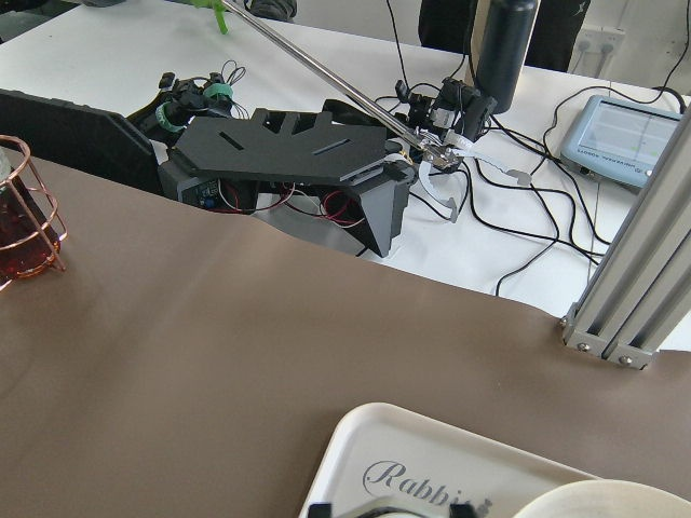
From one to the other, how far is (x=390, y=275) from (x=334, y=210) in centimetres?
17.8

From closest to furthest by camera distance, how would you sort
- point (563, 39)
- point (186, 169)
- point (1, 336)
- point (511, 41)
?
point (1, 336), point (186, 169), point (511, 41), point (563, 39)

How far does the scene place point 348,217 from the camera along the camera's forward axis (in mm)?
631

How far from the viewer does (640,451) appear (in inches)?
14.22

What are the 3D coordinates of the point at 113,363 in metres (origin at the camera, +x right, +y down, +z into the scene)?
(-0.192, 0.087, 0.412)

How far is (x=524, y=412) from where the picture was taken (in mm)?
382

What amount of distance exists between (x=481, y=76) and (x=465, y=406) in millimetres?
629

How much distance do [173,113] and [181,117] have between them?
0.039ft

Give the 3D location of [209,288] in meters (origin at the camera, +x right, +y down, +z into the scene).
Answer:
(-0.127, 0.029, 0.464)

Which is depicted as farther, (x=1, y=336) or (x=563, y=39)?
(x=563, y=39)

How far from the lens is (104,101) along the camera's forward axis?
0.892 m

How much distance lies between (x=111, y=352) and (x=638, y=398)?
42.7 cm

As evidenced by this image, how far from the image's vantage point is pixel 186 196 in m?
0.566

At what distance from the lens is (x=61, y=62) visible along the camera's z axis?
3.271 feet

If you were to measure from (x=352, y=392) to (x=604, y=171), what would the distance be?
53.1 cm

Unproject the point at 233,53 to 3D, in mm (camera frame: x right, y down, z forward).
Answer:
(-231, -417, 1020)

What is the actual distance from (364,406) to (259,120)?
1.308 ft

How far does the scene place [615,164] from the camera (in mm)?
713

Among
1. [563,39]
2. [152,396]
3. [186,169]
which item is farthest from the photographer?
[563,39]

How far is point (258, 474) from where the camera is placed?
35.2 centimetres

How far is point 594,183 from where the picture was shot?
73.6 centimetres

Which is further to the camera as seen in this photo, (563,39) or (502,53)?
(563,39)

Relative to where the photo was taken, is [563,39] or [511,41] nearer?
[511,41]
